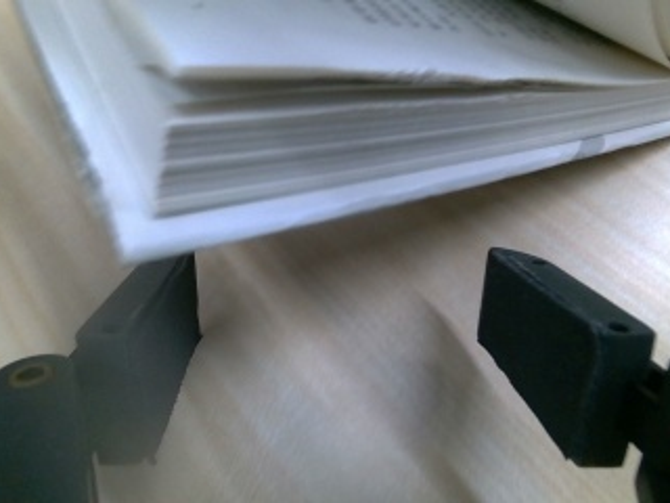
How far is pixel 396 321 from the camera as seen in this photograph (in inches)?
4.57

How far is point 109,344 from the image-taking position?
0.192 ft

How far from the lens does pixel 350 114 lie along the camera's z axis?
68 mm

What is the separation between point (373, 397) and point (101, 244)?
78 mm

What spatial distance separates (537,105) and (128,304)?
91 mm

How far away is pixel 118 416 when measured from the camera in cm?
6.2

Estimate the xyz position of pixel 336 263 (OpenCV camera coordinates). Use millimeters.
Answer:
(0, 3, 122)

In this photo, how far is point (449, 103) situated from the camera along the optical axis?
8.2cm

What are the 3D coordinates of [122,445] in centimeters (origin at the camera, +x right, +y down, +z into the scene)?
(-3.1, 2.8, 6.3)

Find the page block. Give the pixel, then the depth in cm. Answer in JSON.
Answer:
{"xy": [400, 137], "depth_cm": 7.9}

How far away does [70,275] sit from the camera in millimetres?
107

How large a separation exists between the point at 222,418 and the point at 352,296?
0.043m

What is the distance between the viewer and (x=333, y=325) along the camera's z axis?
113 mm

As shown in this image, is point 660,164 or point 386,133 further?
point 660,164

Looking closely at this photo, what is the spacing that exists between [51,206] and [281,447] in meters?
0.087

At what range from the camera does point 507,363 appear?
8.8 cm

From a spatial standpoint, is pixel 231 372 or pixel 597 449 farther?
pixel 231 372

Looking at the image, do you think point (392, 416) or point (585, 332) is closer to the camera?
point (585, 332)
